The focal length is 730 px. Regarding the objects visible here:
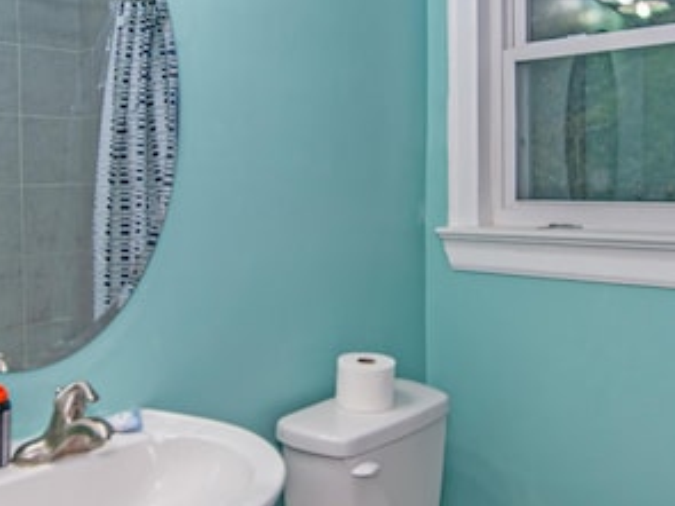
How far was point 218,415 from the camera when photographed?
1.48 meters

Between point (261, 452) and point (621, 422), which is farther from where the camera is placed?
point (621, 422)

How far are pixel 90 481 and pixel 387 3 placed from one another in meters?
1.26

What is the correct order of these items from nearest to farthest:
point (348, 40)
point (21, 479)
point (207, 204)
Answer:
point (21, 479)
point (207, 204)
point (348, 40)

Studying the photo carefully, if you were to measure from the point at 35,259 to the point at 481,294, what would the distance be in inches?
42.9

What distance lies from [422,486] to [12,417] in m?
0.89

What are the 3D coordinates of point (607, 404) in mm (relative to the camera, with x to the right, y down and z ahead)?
(609, 336, 1692)

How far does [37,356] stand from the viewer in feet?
3.91

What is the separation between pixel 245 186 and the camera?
150 cm

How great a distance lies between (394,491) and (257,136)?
80 centimetres

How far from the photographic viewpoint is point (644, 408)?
1.64 m

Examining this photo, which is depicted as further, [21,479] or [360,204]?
[360,204]

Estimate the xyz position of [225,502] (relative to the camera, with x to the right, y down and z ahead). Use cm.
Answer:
(-16, 36, 108)

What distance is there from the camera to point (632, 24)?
5.48 feet

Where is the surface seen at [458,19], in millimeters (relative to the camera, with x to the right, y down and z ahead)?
(309, -598, 1822)

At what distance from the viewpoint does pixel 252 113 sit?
149cm

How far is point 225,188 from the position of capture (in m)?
1.46

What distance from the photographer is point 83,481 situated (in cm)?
117

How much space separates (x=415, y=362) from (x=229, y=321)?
65 cm

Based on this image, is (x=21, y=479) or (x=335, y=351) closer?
(x=21, y=479)

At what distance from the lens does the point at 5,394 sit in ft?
3.66

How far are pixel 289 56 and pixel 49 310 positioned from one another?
73cm

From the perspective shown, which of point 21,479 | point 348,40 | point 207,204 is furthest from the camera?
point 348,40
